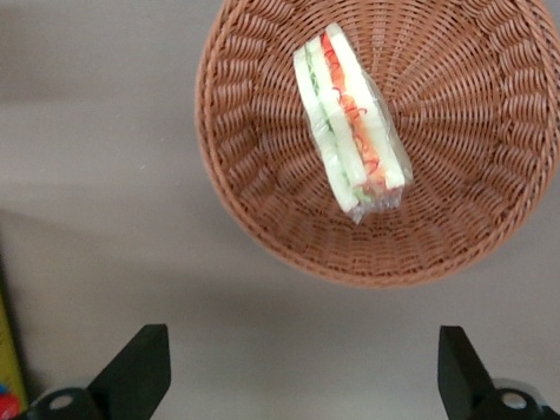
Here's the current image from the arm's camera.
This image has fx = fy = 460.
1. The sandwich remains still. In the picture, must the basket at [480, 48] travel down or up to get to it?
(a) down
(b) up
(a)
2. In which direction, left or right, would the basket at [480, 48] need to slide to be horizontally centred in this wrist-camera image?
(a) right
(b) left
(b)
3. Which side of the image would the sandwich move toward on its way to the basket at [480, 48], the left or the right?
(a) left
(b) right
(b)
